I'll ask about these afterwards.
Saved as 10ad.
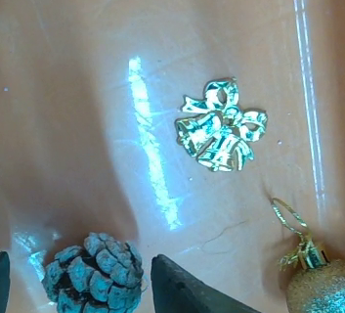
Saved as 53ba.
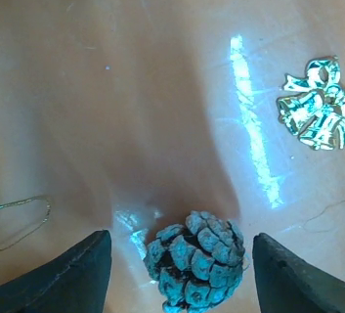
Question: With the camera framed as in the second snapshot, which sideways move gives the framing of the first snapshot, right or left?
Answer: right

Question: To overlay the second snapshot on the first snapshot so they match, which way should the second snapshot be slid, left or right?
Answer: left

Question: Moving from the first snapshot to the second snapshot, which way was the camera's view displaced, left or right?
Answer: left

